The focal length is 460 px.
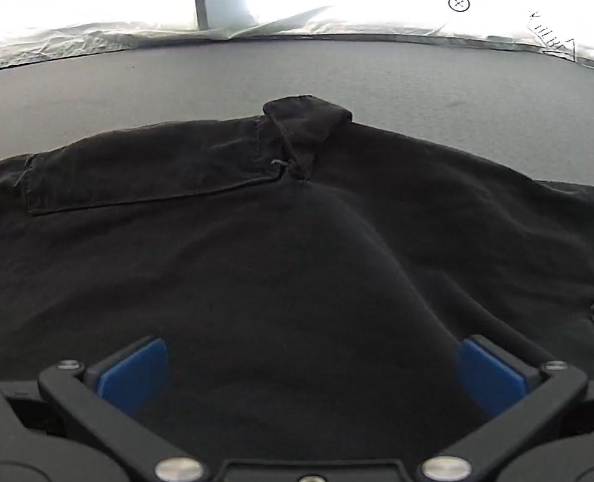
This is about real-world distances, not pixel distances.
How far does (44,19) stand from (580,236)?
78.0cm

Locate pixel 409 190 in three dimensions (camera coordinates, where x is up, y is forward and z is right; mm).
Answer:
(25, 218, 55)

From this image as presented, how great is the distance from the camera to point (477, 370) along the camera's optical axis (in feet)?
0.37

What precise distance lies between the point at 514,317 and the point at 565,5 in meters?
0.53

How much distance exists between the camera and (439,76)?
473 mm

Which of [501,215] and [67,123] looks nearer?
[501,215]

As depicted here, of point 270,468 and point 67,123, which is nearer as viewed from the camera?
point 270,468

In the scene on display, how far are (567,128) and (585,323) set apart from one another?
0.28m

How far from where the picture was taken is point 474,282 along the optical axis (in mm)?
202

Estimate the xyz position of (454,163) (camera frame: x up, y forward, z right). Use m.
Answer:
(0.039, 0.219, 0.079)

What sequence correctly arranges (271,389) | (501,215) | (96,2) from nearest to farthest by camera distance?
(271,389)
(501,215)
(96,2)

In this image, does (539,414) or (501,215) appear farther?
(501,215)

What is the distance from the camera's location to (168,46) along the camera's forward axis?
2.003ft

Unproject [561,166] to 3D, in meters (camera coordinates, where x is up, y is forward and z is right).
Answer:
(0.062, 0.340, 0.225)

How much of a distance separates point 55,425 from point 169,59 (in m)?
0.58

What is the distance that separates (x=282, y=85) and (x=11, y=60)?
0.55 m

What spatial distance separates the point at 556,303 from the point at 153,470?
201 millimetres

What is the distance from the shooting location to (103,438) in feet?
0.21

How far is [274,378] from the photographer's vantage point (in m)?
0.18

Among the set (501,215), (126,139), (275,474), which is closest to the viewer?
(275,474)

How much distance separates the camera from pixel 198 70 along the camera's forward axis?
533 millimetres

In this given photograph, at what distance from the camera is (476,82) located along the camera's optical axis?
460 mm

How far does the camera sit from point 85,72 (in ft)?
1.91
